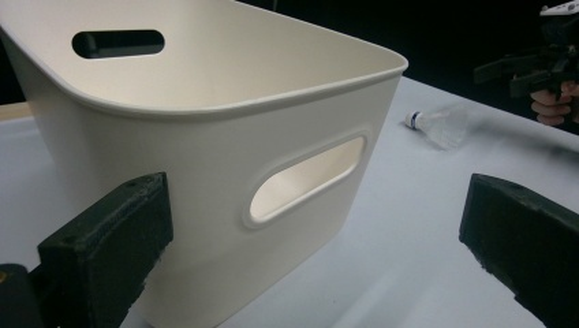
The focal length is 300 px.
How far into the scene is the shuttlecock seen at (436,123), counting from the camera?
Somewhere near 44.9 cm.

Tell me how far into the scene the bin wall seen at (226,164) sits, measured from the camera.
I'd estimate 10.9 cm.

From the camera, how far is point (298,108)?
Around 11.9 cm.

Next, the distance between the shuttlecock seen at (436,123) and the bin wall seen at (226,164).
approx 42.5 cm

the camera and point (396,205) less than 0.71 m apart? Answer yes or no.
Yes

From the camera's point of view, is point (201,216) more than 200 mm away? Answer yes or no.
No

